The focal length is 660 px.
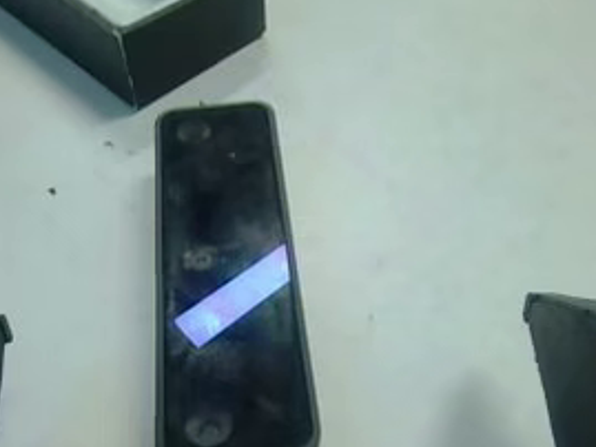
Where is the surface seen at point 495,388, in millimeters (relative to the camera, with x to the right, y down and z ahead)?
(39, 32, 128)

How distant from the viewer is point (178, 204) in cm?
14.1

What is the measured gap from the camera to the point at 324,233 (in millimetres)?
156

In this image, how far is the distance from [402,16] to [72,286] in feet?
0.42

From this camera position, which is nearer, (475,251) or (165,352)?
(165,352)

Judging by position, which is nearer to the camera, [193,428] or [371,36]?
[193,428]

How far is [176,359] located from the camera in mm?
115

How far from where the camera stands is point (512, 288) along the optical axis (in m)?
0.14

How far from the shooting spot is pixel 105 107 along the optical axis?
18.6 cm

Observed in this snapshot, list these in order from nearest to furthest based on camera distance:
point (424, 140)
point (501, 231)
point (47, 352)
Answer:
point (47, 352) → point (501, 231) → point (424, 140)

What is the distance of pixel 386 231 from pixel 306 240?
0.02m

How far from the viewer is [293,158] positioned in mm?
174

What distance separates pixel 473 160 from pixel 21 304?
0.11m

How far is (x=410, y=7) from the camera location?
21.7 centimetres

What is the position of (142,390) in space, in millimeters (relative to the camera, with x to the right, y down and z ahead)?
(-31, 33, 127)

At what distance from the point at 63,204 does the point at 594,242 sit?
12.4 cm

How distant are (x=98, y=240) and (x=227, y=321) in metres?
0.05

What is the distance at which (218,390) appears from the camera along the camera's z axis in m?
0.11

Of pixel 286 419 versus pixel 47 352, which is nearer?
pixel 286 419

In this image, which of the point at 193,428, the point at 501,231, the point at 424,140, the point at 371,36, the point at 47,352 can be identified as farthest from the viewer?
the point at 371,36

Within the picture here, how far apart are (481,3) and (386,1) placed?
0.03 m

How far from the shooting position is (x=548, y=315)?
0.363 feet

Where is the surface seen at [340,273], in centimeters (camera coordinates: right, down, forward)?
(0.9, 1.1, 14.9)
